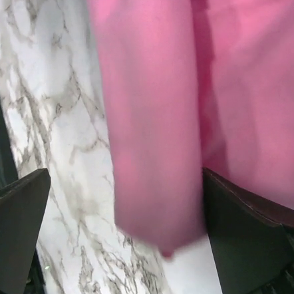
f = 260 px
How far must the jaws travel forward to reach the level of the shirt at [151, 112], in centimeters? Close to 1.3 cm.
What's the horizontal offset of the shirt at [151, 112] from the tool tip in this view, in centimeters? Should be 1.6 cm right.
